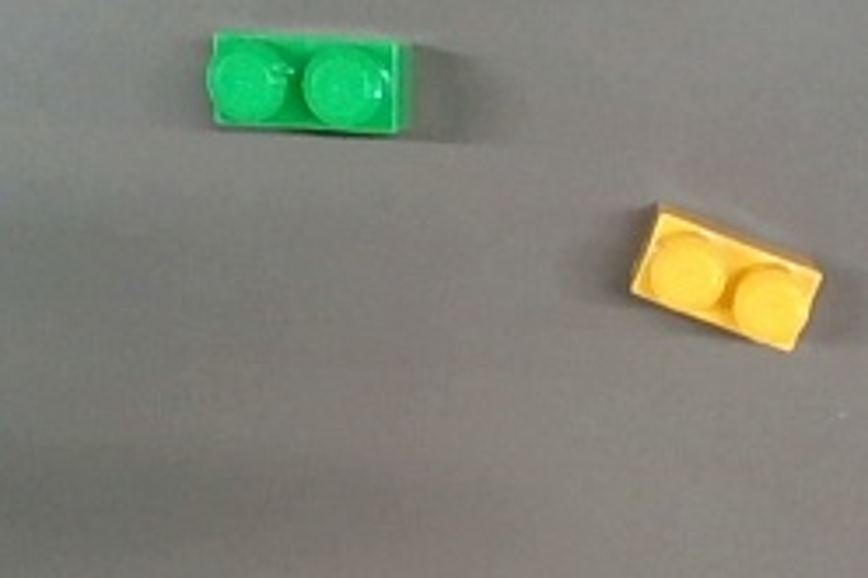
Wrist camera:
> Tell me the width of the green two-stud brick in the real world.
29 millimeters
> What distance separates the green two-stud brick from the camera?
448 millimeters
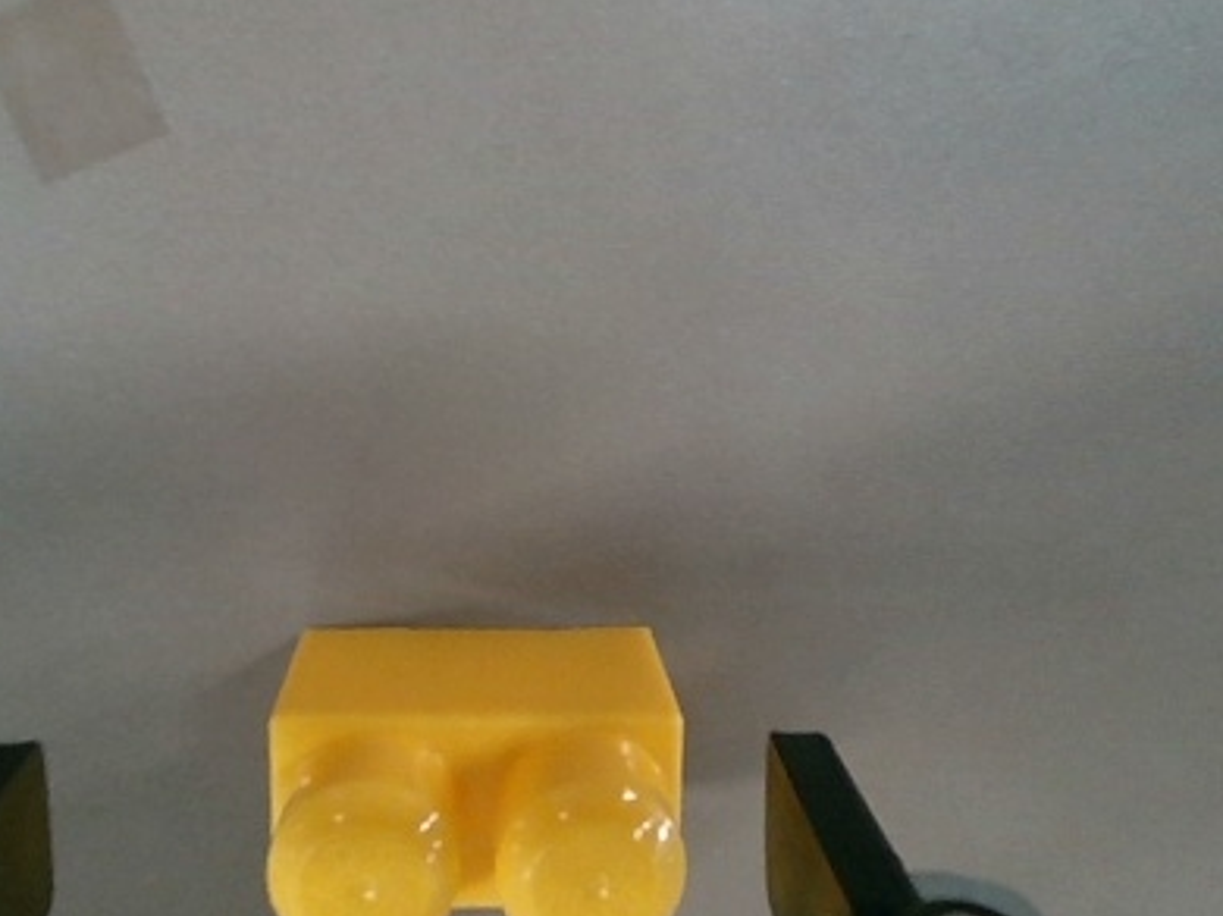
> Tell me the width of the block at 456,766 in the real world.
60 millimeters
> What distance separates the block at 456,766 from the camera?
183 millimeters
